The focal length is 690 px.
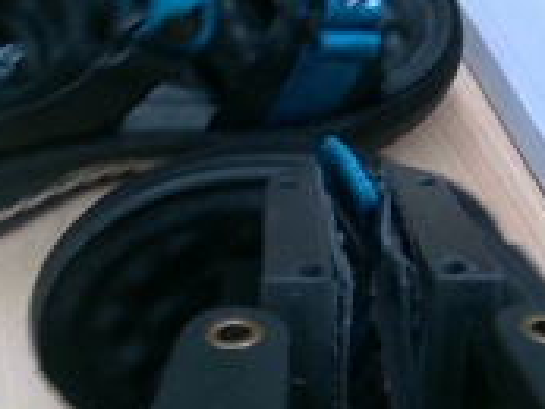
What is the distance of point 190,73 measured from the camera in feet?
0.568

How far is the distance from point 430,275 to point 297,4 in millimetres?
99

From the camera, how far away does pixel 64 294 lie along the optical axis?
0.133 meters

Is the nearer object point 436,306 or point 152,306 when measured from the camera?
point 436,306

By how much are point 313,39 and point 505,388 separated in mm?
111

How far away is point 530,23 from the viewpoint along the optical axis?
23.9cm

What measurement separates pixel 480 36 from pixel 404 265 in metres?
0.165

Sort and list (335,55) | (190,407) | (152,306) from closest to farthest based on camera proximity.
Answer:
1. (190,407)
2. (152,306)
3. (335,55)

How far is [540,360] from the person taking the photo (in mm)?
64

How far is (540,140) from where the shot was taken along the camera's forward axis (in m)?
0.218

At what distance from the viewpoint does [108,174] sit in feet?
0.587

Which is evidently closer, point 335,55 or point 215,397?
point 215,397

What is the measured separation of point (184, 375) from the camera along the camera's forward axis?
0.209 feet

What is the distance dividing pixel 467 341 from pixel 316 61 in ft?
0.331

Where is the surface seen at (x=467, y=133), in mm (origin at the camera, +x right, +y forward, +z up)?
(65, 225, 24)

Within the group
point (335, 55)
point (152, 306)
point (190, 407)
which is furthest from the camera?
point (335, 55)

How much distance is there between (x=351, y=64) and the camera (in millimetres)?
168

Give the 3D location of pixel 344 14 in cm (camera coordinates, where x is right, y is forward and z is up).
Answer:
(1.7, 15.8, 4.5)

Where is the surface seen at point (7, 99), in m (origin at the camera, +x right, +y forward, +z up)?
(-0.051, 0.133, 0.021)

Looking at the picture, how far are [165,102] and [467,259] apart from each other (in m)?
0.109

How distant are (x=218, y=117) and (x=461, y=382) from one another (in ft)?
0.369

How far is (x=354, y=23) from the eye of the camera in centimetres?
16.1
